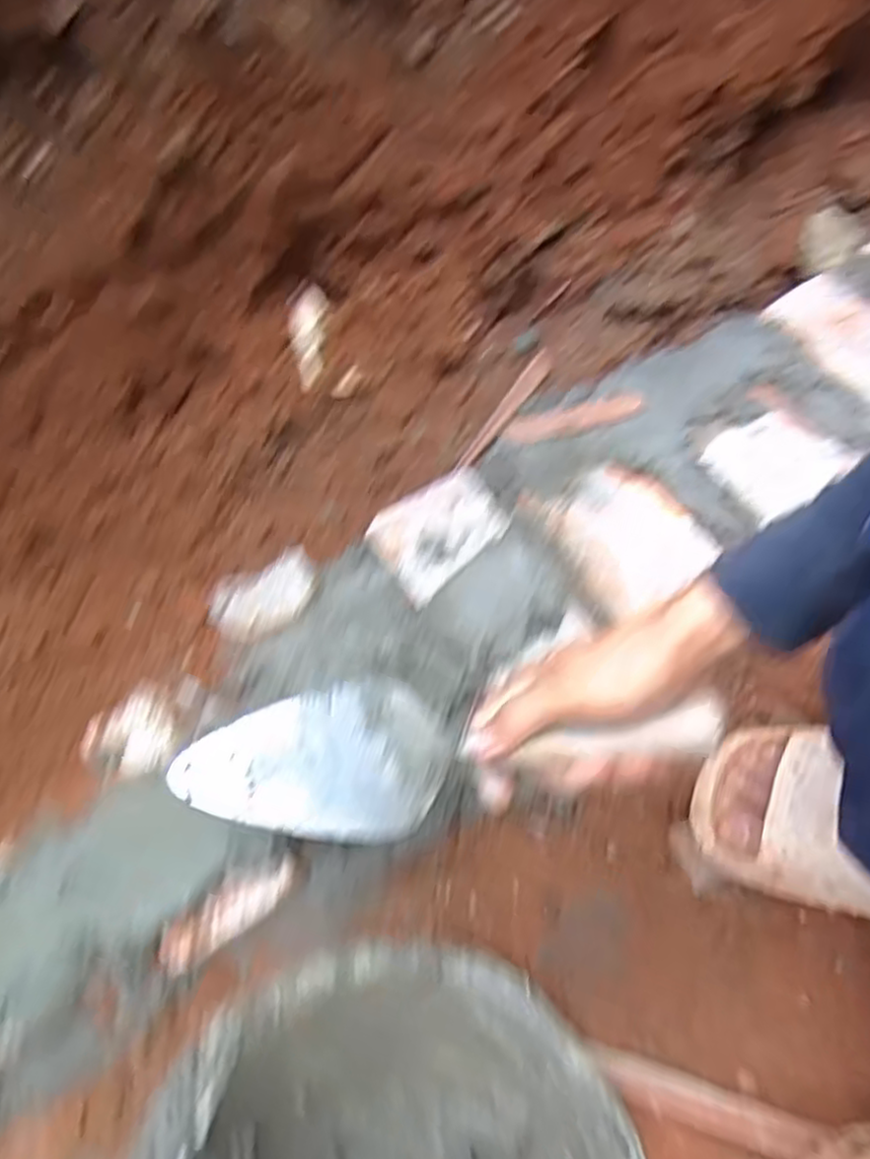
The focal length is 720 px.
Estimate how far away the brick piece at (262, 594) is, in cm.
64.6
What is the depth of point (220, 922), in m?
0.514
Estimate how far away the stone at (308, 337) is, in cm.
61.0
